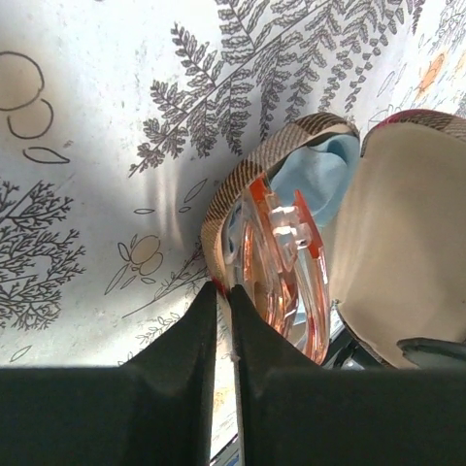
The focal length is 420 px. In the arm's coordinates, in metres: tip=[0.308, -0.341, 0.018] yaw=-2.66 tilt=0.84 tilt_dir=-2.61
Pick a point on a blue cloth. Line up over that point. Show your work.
Blue cloth: pixel (316, 170)
Spot straight below the gripper: (206, 275)
Gap right in the image: about 0.035 m
Gap up in the image: about 0.038 m
Image right, in the arm's axes = (cos(yaw), sin(yaw)) = (cos(-2.66), sin(-2.66)) = (-0.886, -0.463)
Image up, in the arm's axes = (-sin(yaw), cos(yaw)) = (0.463, -0.886)
Move = gap right * image right + gap up * image up = 0.035 * (-0.886, -0.463) + 0.038 * (0.463, -0.886) = (-0.013, -0.050) m
Goal = tip + move = (0.308, -0.341) + (-0.013, -0.050) = (0.295, -0.391) m
Length of the move = sqrt((-0.013)^2 + (-0.050)^2) = 0.052 m
Lined up to begin with (within 0.02 m)? 0.052 >= 0.02, so no
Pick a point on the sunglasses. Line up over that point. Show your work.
Sunglasses: pixel (284, 260)
Spot straight below the gripper: (206, 275)
Gap right in the image: about 0.010 m
Gap up in the image: about 0.021 m
Image right, in the arm's axes = (cos(yaw), sin(yaw)) = (cos(-2.66), sin(-2.66)) = (-0.886, -0.463)
Image up, in the arm's axes = (-sin(yaw), cos(yaw)) = (0.463, -0.886)
Move = gap right * image right + gap up * image up = 0.010 * (-0.886, -0.463) + 0.021 * (0.463, -0.886) = (0.001, -0.023) m
Goal = tip + move = (0.308, -0.341) + (0.001, -0.023) = (0.309, -0.364) m
Length of the move = sqrt(0.001^2 + (-0.023)^2) = 0.023 m
Lined up to begin with (within 0.02 m)? 0.023 >= 0.02, so no
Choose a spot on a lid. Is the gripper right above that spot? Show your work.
Lid: pixel (439, 215)
Spot straight below the gripper: (206, 275)
Gap right in the image: about 0.065 m
Gap up in the image: about 0.020 m
Image right, in the arm's axes = (cos(yaw), sin(yaw)) = (cos(-2.66), sin(-2.66)) = (-0.886, -0.463)
Image up, in the arm's axes = (-sin(yaw), cos(yaw)) = (0.463, -0.886)
Move = gap right * image right + gap up * image up = 0.065 * (-0.886, -0.463) + 0.020 * (0.463, -0.886) = (-0.048, -0.048) m
Goal = tip + move = (0.308, -0.341) + (-0.048, -0.048) = (0.260, -0.389) m
Length of the move = sqrt((-0.048)^2 + (-0.048)^2) = 0.068 m
Lined up (within 0.02 m)? 0.068 >= 0.02, so no
